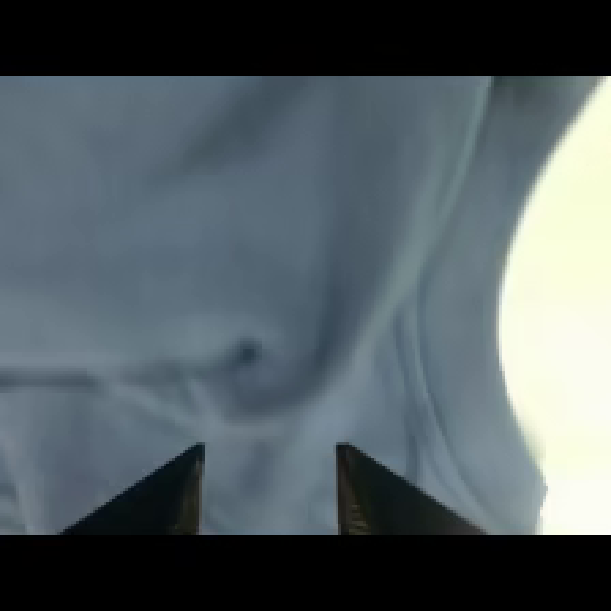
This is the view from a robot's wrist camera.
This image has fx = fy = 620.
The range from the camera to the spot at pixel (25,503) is 26.2 cm.
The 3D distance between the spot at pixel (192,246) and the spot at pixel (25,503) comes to 14.1 cm.
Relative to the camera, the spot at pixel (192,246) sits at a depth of 19.7 cm.
